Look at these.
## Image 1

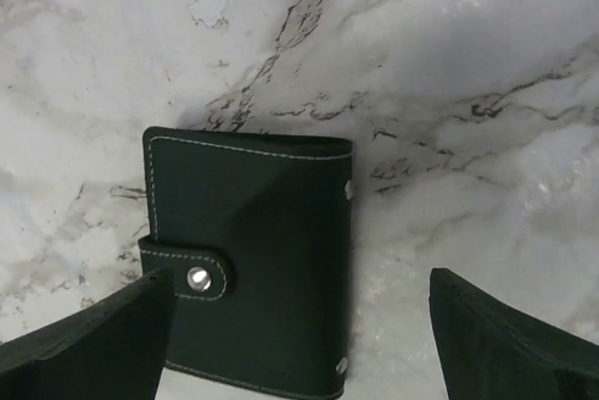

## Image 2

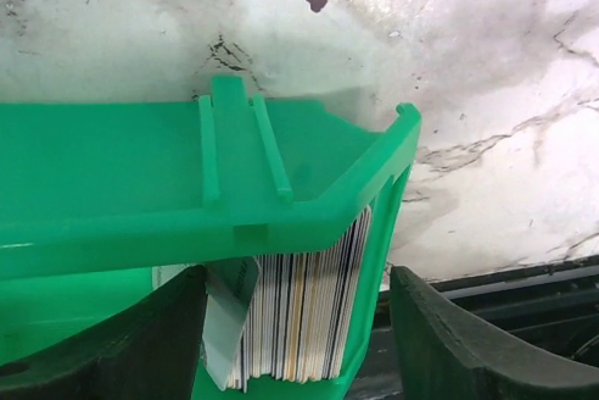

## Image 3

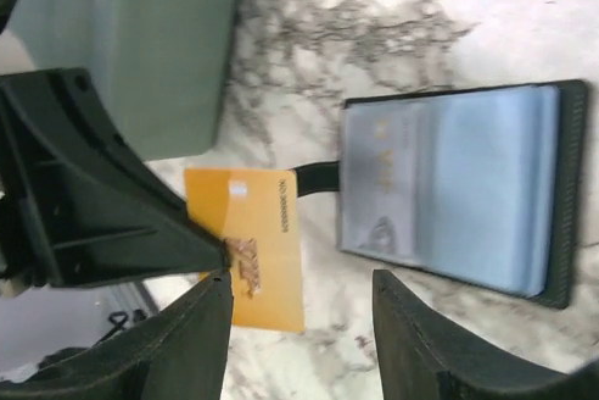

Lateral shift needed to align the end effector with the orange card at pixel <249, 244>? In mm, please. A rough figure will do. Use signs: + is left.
27
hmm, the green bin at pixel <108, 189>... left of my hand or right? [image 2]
left
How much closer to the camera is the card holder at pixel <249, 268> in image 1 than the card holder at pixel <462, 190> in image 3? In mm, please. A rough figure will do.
74
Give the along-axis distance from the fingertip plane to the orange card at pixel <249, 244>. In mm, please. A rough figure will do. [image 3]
55
